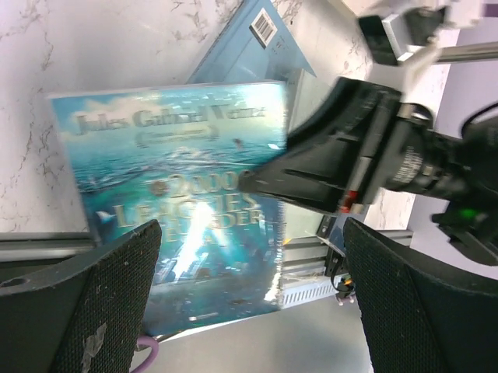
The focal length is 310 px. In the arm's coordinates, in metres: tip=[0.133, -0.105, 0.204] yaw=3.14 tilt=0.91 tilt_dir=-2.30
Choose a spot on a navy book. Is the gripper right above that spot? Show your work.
Navy book: pixel (161, 155)
Where the gripper would land: (162, 187)
Offset right in the image ≈ 0.000 m
Offset up in the image ≈ 0.025 m
Image right, in the arm's axes = (cos(yaw), sin(yaw)) = (cos(3.14), sin(3.14)) = (-1.000, 0.002)
Image up, in the arm's axes = (-sin(yaw), cos(yaw)) = (-0.002, -1.000)
Move = offset right * image right + offset up * image up = 0.000 * (-1.000, 0.002) + 0.025 * (-0.002, -1.000) = (0.000, -0.025) m
Goal = tip + move = (0.133, -0.105) + (0.000, -0.025) = (0.133, -0.130) m
Length of the move = sqrt(0.000^2 + (-0.025)^2) = 0.025 m
Lined up (within 0.02 m)? 0.025 >= 0.02, so no
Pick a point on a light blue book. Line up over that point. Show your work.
Light blue book: pixel (254, 50)
Where the gripper would land: (162, 187)
Offset right in the image ≈ 0.162 m
Offset up in the image ≈ 0.123 m
Image right, in the arm's axes = (cos(yaw), sin(yaw)) = (cos(3.14), sin(3.14)) = (-1.000, 0.002)
Image up, in the arm's axes = (-sin(yaw), cos(yaw)) = (-0.002, -1.000)
Move = offset right * image right + offset up * image up = 0.162 * (-1.000, 0.002) + 0.123 * (-0.002, -1.000) = (-0.162, -0.123) m
Goal = tip + move = (0.133, -0.105) + (-0.162, -0.123) = (-0.029, -0.228) m
Length of the move = sqrt((-0.162)^2 + (-0.123)^2) = 0.203 m
Already lined up (within 0.02 m)? 0.203 >= 0.02, so no
